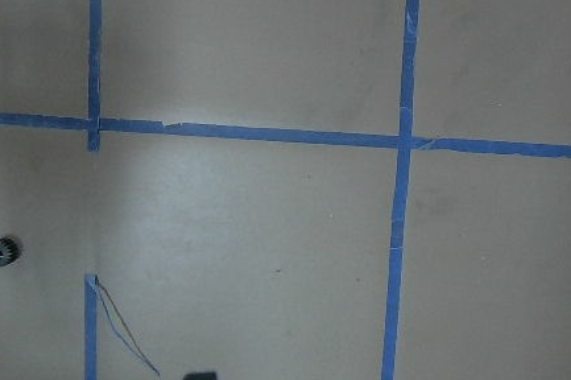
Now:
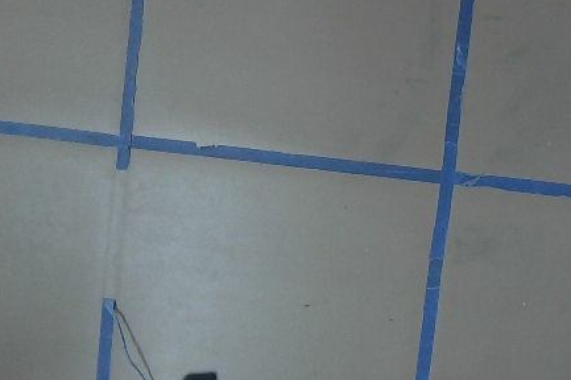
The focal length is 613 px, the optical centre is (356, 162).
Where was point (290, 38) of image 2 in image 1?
[245, 16]
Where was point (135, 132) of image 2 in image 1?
[102, 115]
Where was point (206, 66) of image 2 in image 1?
[166, 47]
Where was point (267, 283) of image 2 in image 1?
[238, 251]
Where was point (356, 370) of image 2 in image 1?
[328, 328]
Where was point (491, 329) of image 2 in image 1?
[453, 283]
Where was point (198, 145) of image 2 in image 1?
[164, 124]
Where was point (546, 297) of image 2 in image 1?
[504, 251]
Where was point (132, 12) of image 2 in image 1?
out of view
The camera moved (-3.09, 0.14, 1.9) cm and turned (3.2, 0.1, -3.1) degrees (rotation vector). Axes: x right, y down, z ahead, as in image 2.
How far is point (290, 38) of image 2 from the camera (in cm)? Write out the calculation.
In image 1: (245, 16)
Lens distortion: small
Without the rotation = (245, 16) rotated by (-3.2, -0.1, 3.1) degrees = (252, 46)
Disparity in x = 252 − 290 = -38 px
Pixels from centre = 252 − 356 = -104 px
Depth = (focal length × move right − pixels from centre × move ahead) / disparity = (613 × (-3.09) − (-104) × 1.9) / (-38) = (-1894.17 − (-197.6)) / (-38) = -1696.57 / (-38) = 44.6 cm
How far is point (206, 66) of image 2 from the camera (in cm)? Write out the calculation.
In image 1: (166, 47)
Lens distortion: small
Without the rotation = (166, 47) rotated by (-3.2, -0.1, 3.1) degrees = (172, 72)
Disparity in x = 172 − 206 = -34 px
Pixels from centre = 172 − 356 = -184 px
Depth = (focal length × move right − pixels from centre × move ahead) / disparity = (613 × (-3.09) − (-184) × 1.9) / (-34) = (-1894.17 − (-349.6)) / (-34) = -1544.57 / (-34) = 45.4 cm
